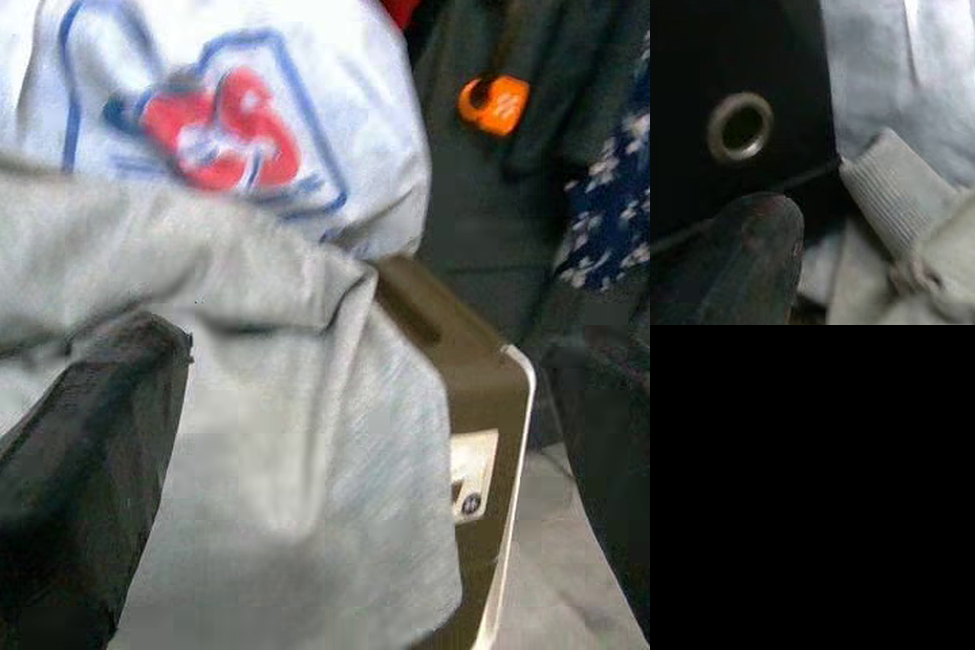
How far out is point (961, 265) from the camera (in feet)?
0.615

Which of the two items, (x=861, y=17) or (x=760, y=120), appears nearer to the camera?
(x=760, y=120)

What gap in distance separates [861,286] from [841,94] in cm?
10.9

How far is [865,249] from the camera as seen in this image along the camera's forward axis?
0.236m

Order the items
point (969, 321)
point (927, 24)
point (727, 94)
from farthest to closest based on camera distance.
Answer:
point (927, 24), point (727, 94), point (969, 321)

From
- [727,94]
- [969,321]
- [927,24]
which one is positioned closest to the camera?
[969,321]

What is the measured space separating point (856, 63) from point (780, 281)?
0.210 metres

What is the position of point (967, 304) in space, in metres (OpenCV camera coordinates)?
(0.052, 0.048, 0.172)

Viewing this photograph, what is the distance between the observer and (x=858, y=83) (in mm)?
280

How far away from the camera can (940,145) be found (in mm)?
271

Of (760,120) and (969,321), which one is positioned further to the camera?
(760,120)

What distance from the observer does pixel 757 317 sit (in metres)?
0.076

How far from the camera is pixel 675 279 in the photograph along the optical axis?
0.073m

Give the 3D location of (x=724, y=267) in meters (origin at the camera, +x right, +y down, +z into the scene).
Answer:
(-0.011, 0.014, 0.073)

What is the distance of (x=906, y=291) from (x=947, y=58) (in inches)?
5.54

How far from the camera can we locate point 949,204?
233 mm

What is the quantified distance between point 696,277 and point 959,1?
260 millimetres

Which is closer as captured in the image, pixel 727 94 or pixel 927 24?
pixel 727 94

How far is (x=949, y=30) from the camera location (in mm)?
284

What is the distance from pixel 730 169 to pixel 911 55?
0.111 m

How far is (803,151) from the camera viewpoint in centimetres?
25.8

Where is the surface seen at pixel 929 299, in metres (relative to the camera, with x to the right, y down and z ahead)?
(0.041, 0.048, 0.180)

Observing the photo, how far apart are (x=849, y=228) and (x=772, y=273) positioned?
0.171 metres
